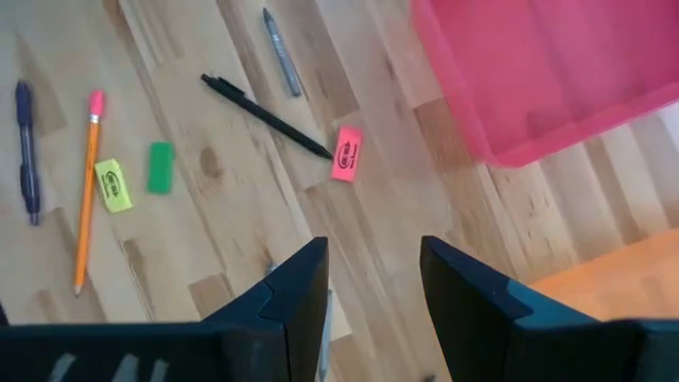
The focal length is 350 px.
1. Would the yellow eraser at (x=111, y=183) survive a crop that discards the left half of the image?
No.
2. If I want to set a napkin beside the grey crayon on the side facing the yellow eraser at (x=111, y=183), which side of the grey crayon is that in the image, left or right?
Left.
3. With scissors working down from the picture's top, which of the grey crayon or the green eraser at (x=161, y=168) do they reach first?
The grey crayon.
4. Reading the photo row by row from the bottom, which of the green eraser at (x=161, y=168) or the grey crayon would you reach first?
The green eraser.
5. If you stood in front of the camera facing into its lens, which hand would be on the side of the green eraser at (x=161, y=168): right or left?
Right.
